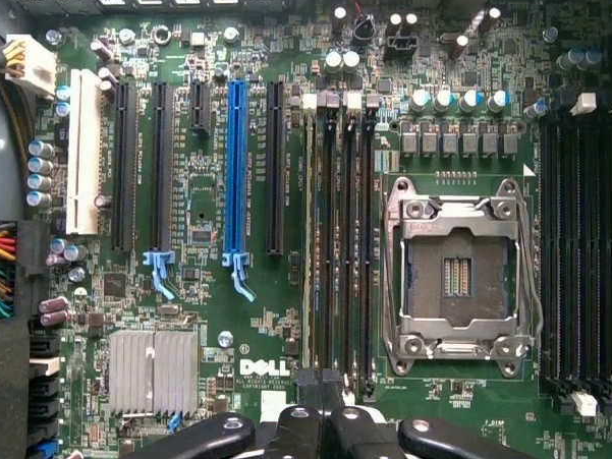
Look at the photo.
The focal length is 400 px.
- the ram located at 308,235 ↔ the processor socket located at 460,270 distance: 82 millimeters
- measured depth of the spot at pixel 515,203: 208 millimeters
- measured depth of the processor socket located at 460,270: 211 millimeters
- the spot at pixel 514,293 to the spot at pixel 84,137 dist: 240 millimeters
- the ram located at 308,235 camera range: 213 millimeters
- the spot at pixel 199,336 distance from viewpoint: 214 millimeters
- true distance the spot at pixel 515,203 to the spot at pixel 199,336: 180 millimeters
